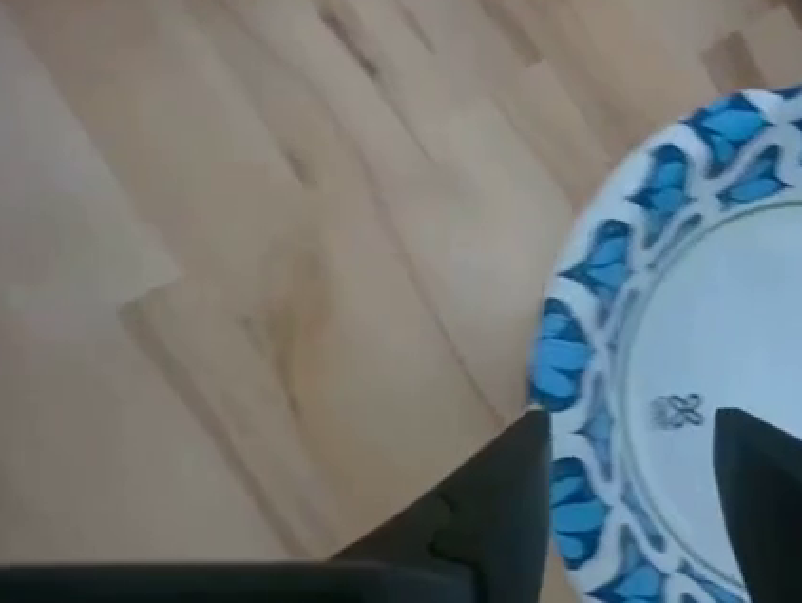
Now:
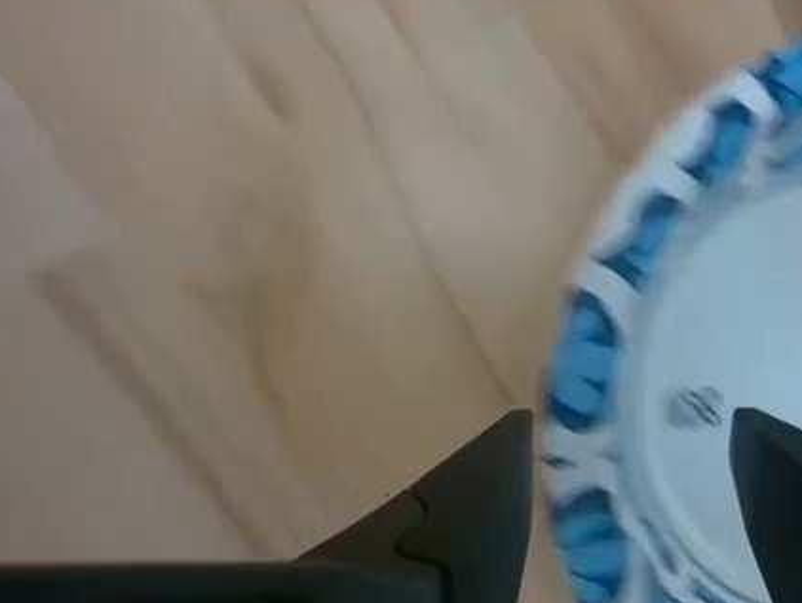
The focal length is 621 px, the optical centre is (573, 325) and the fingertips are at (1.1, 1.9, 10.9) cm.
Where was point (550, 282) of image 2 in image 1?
[532, 308]
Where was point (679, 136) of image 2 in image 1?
[623, 175]
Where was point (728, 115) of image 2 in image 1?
[664, 155]
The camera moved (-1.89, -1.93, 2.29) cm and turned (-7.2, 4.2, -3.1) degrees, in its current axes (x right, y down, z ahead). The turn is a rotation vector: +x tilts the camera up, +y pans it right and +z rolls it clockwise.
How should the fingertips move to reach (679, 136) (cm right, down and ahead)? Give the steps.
Same point in image 1: (623, 175)
Lens distortion: small
Without the rotation = (623, 175) rotated by (7.2, -4.2, 3.1) degrees = (589, 92)
Shift in x = 589 − 679 = -90 px
Pixels from centre = 589 − 573 = 16 px
Depth = (focal length × move right − pixels from centre × move ahead) / shift = (621 × (-1.89) − 16 × 2.29) / (-90) = (-1173.69 − 36.64) / (-90) = -1210.33 / (-90) = 13.4 cm
Right of the camera = (x − centre x) × depth / focal length = (679 − 573) × 13.4 / 621 = 2.3 cm
Down from the camera = (y − centre y) × depth / focal length = (136 − 325) × 13.4 / 621 = -4.1 cm
From the fingertips = (right, down, depth) − fingertips = (2.3, -4.1, 13.4) − (1.1, 1.9, 10.9) = (1.2, -6.0, 2.5) cm
Would the fingertips close on that exact spot? no
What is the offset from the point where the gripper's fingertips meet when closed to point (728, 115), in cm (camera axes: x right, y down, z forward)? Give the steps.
Same point in image 1: (664, 155)
Lens distortion: small
Without the rotation = (664, 155) rotated by (7.2, -4.2, 3.1) degrees = (632, 74)
Shift in x = 632 − 728 = -96 px
Pixels from centre = 632 − 573 = 59 px
Depth = (focal length × move right − pixels from centre × move ahead) / shift = (621 × (-1.89) − 59 × 2.29) / (-96) = (-1173.69 − 135.11) / (-96) = -1308.8 / (-96) = 13.6 cm
Right of the camera = (x − centre x) × depth / focal length = (728 − 573) × 13.6 / 621 = 3.4 cm
Down from the camera = (y − centre y) × depth / focal length = (115 − 325) × 13.6 / 621 = -4.6 cm
From the fingertips = (right, down, depth) − fingertips = (3.4, -4.6, 13.6) − (1.1, 1.9, 10.9) = (2.3, -6.5, 2.7) cm
Would the fingertips close on that exact spot? no
